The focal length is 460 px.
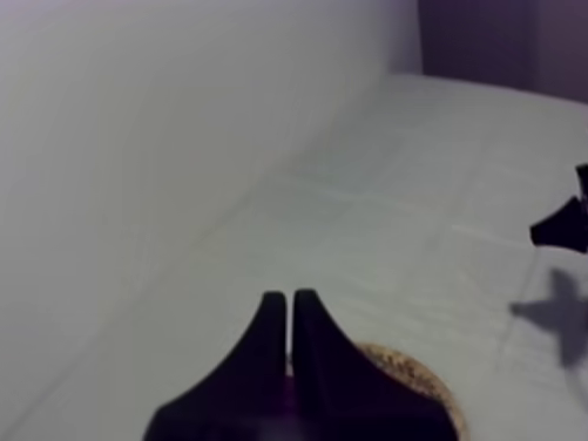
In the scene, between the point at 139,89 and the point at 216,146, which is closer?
the point at 139,89

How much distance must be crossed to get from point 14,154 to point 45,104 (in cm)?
8.1

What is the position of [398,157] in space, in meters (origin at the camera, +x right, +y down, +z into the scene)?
(0.234, -0.140, 0.993)

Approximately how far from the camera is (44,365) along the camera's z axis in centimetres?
61.7

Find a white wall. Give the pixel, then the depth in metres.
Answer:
(65,176), 0.599 metres

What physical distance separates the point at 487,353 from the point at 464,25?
128.0 centimetres

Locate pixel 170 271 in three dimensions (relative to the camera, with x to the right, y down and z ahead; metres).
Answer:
(-0.224, 0.093, 0.802)

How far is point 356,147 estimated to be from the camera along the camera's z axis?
1.067 m

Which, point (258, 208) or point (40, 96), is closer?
point (40, 96)

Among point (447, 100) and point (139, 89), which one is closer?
point (139, 89)

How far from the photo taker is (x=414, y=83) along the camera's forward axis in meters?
1.279

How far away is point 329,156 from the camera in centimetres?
106.1

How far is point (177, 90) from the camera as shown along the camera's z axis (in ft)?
2.384

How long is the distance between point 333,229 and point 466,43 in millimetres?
1052

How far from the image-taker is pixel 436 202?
2.773 ft

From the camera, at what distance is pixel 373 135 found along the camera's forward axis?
108.7 centimetres

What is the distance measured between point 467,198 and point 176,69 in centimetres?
58.2

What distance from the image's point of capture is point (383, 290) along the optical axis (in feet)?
2.336
